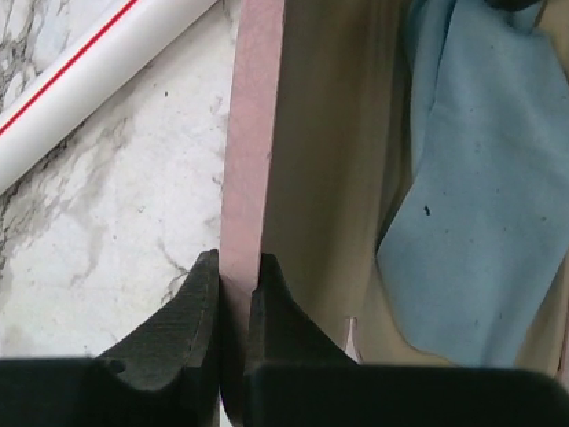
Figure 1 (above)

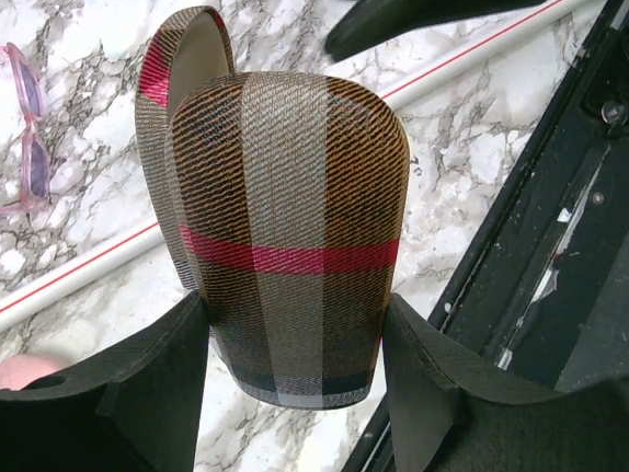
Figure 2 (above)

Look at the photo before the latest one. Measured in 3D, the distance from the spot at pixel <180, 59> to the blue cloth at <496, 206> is 0.133 m.
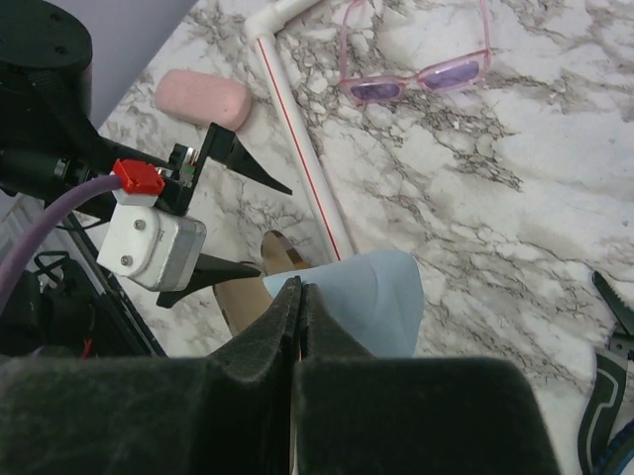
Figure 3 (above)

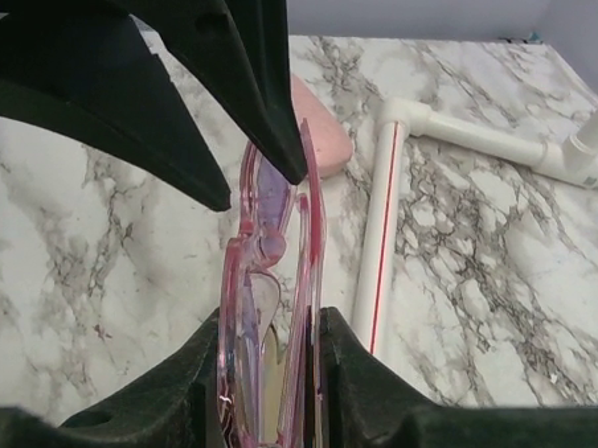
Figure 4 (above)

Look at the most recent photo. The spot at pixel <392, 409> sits 0.075 m from the camera.
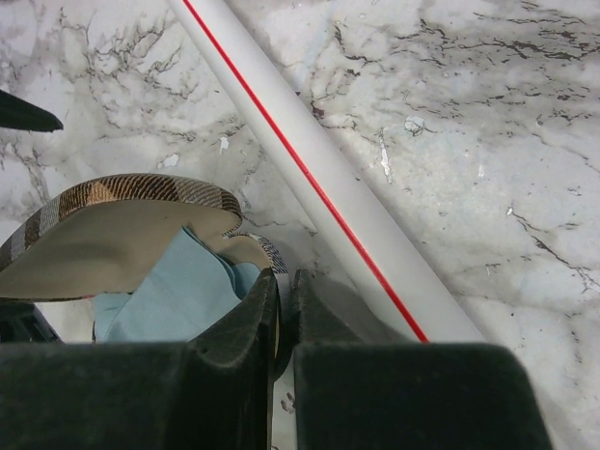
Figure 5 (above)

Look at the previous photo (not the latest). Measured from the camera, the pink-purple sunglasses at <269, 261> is 0.143 m away.
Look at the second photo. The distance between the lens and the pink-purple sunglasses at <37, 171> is 0.402 m.
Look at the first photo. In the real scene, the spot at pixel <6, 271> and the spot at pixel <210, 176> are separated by 0.133 m, point to point.
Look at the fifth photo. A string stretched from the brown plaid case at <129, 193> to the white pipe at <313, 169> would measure 0.063 m.
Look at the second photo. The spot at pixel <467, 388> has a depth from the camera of 0.069 m.
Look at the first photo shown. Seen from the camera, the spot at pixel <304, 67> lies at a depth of 0.125 m.
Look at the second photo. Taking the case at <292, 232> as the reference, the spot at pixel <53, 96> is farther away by 0.309 m.
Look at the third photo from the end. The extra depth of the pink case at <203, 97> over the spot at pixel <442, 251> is 0.121 m.
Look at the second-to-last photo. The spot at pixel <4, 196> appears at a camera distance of 0.402 m.
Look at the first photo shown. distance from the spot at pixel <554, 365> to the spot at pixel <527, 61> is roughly 0.093 m
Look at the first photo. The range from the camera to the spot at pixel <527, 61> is 0.149 m.
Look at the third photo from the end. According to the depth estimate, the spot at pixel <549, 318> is 0.313 m from the camera.
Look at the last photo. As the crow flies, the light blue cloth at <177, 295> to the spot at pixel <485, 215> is 0.131 m.
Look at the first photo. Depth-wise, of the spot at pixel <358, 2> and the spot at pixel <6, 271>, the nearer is the spot at pixel <358, 2>.
